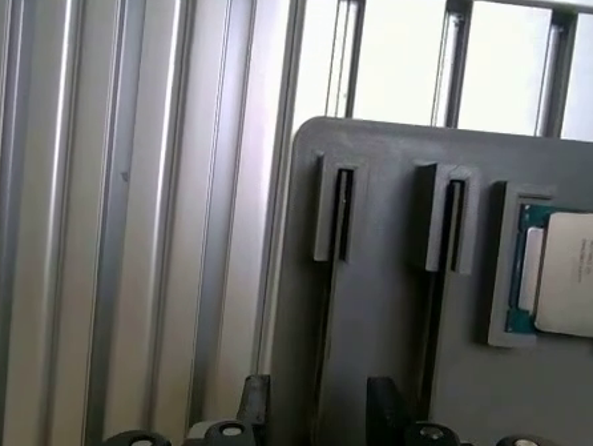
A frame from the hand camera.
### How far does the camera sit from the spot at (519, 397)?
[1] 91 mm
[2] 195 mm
[2] 195 mm

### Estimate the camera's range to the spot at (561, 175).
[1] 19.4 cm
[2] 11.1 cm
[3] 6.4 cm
[1] 19.4 cm

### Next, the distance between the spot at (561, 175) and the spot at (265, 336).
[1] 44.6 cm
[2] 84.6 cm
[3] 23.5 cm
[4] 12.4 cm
[4] 12.4 cm

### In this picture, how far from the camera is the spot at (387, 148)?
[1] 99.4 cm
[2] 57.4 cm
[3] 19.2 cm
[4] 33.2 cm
[3] 19.2 cm

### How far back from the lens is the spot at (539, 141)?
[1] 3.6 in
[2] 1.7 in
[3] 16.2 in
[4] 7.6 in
[4] 7.6 in

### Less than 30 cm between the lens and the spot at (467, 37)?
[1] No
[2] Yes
[2] Yes

